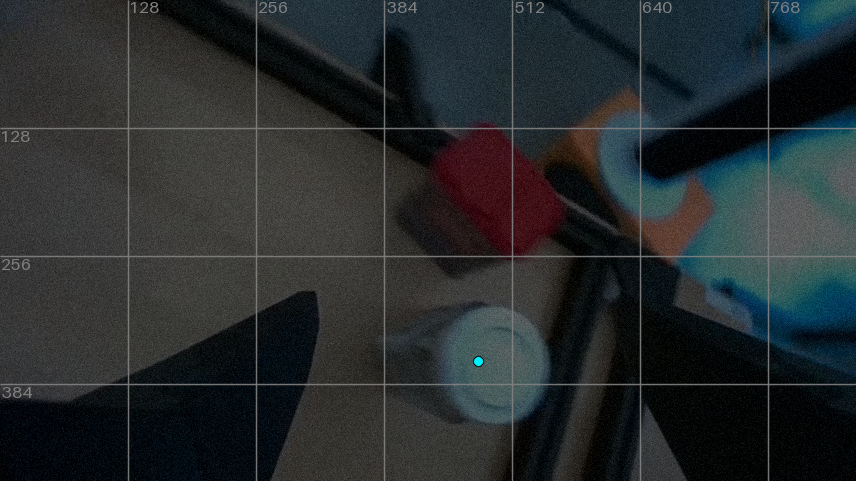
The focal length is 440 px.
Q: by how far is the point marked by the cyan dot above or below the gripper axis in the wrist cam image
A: down 4.8 centimetres
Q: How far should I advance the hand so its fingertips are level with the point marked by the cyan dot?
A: 4.7 centimetres
